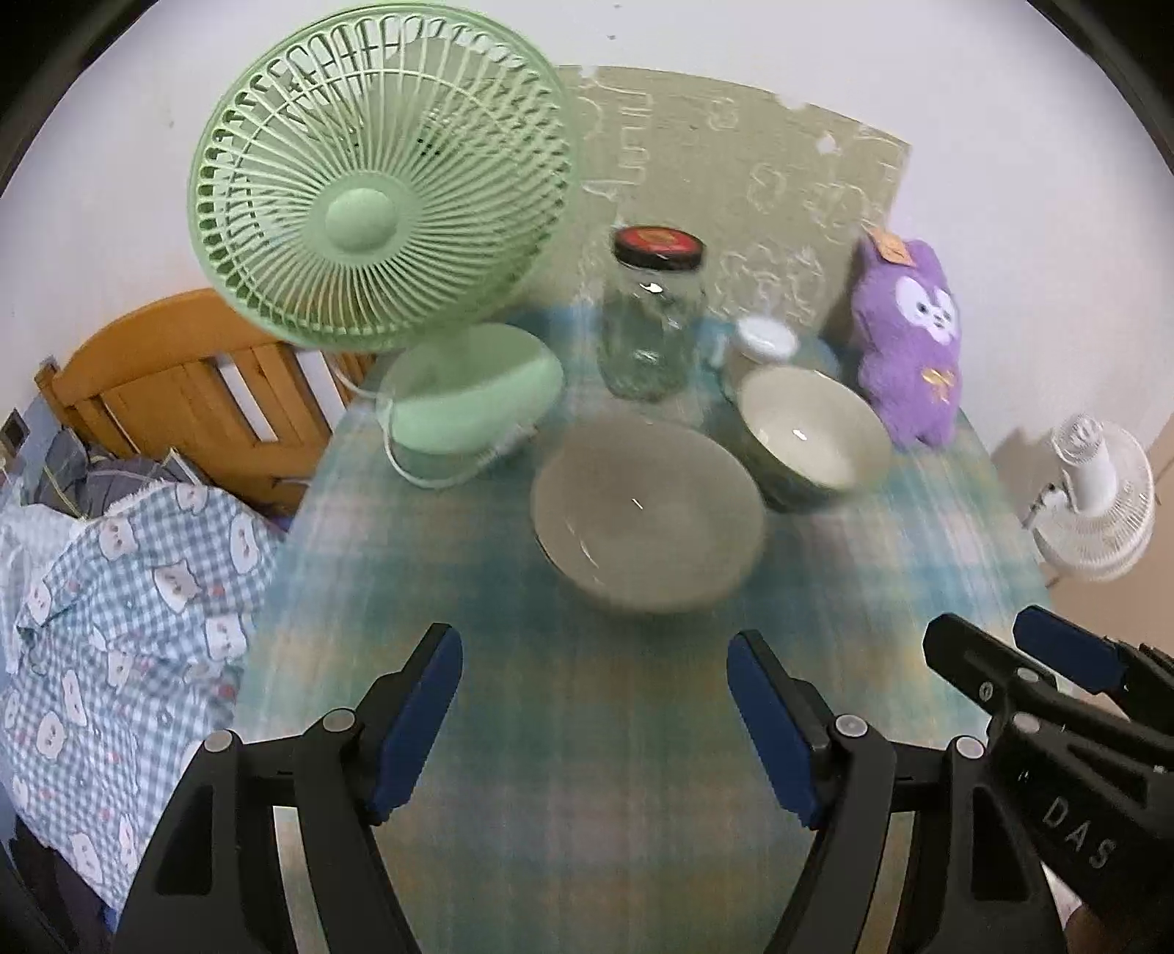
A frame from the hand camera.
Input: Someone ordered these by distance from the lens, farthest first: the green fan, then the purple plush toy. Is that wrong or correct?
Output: Wrong.
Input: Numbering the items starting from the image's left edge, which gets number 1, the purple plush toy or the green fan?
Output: The green fan.
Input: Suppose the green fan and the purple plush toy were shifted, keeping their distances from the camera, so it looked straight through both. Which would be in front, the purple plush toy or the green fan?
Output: The green fan.
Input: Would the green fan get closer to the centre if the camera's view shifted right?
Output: No.
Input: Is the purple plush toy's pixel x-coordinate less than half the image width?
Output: No.
